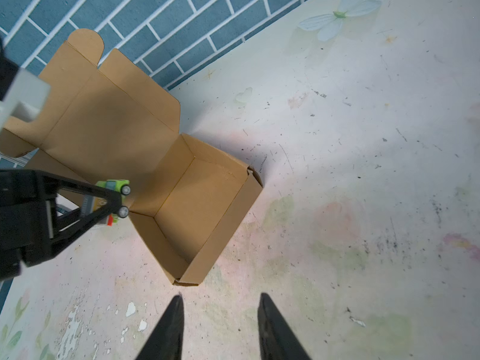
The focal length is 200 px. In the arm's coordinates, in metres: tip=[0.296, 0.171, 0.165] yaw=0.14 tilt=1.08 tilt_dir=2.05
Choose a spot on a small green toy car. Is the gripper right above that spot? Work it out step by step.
Small green toy car: at (112, 187)
Spot straight below the gripper: (294, 308)
Error right in the image: about -0.138 m
Error up in the image: about 0.107 m
Image right, in the arm's axes = (cos(yaw), sin(yaw)) = (cos(0.14), sin(0.14)) = (0.990, 0.140)
Image up, in the arm's axes = (-sin(yaw), cos(yaw)) = (-0.140, 0.990)
Move = error right * image right + error up * image up = -0.138 * (0.990, 0.140) + 0.107 * (-0.140, 0.990) = (-0.152, 0.087) m
Target = tip + move = (0.296, 0.171) + (-0.152, 0.087) = (0.144, 0.258) m
Length of the move = sqrt((-0.152)^2 + 0.087^2) = 0.175 m
Lined up (within 0.02 m)? 0.175 >= 0.02, so no
